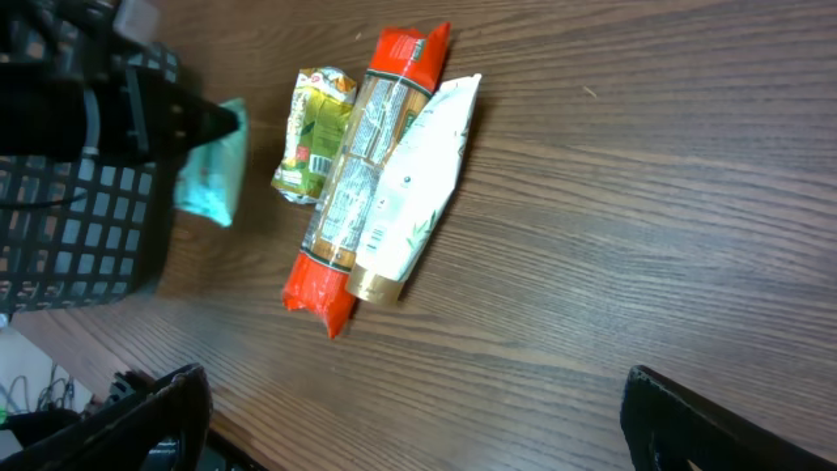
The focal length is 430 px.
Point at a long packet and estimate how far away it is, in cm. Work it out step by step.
Location: (408, 59)
Edge pixels: (313, 312), (419, 33)
Apparent size = √((419 − 313)² + (312 − 33)²) = 298 px
Real size ≈ 27.4 cm
Depth = focal length × real size ÷ apparent size = 430 × 27.4 ÷ 298 = 39.5 cm
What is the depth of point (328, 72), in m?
0.44
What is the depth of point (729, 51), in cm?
30.3
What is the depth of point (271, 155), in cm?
51.3
